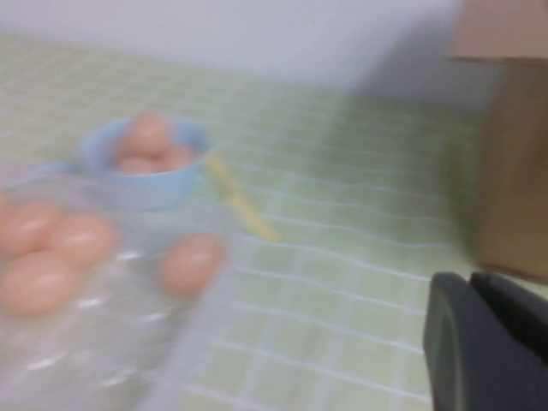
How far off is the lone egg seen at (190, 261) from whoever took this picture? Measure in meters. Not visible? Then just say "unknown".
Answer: Around 0.387 metres.
